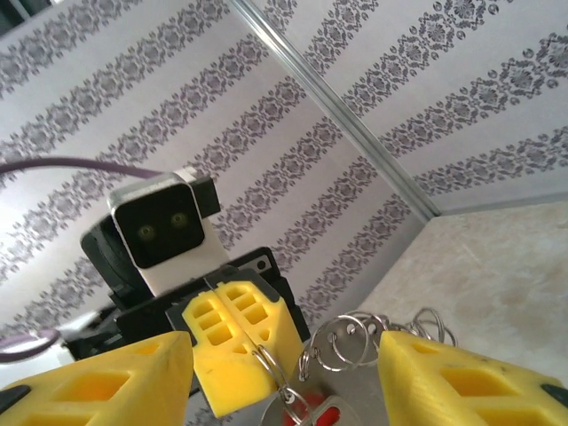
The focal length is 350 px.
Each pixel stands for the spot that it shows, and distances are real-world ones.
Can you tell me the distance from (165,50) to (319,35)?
0.349 meters

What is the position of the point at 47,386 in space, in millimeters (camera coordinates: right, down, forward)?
(-45, 32, 65)

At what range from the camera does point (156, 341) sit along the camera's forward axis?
3.30 inches

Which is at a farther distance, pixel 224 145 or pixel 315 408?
pixel 224 145

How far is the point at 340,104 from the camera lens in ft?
2.836

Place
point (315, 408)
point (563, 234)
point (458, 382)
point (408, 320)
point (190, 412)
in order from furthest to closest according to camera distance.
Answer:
point (190, 412) > point (408, 320) > point (563, 234) > point (315, 408) > point (458, 382)

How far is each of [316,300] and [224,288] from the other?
676 millimetres

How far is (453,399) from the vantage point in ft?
0.196

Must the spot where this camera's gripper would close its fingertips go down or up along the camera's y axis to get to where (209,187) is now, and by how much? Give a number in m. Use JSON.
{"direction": "up", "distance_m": 0.053}

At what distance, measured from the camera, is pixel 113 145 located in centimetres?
74.4

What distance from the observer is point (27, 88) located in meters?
0.706

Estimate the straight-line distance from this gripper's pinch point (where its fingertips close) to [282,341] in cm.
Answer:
5.9

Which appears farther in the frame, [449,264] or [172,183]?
[449,264]

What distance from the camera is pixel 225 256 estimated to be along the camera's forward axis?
0.224m

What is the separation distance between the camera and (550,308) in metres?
0.431

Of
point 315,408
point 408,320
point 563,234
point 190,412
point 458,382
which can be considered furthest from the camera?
point 190,412

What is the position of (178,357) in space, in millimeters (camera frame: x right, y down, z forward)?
(-26, 34, 84)

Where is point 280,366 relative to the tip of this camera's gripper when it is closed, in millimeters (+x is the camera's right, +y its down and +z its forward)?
(-2, 24, 46)

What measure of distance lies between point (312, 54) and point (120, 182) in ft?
1.712

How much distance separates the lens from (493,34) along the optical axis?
1.639ft

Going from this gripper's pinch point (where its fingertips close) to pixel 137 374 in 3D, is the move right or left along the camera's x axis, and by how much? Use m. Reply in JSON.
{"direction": "left", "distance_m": 0.030}

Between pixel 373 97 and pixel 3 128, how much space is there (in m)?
0.768

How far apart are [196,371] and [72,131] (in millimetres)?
745

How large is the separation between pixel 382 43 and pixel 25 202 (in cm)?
76.4

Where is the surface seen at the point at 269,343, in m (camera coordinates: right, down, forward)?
(-0.006, 0.053, 0.145)

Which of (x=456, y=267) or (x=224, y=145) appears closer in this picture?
(x=456, y=267)

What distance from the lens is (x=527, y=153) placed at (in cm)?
59.6
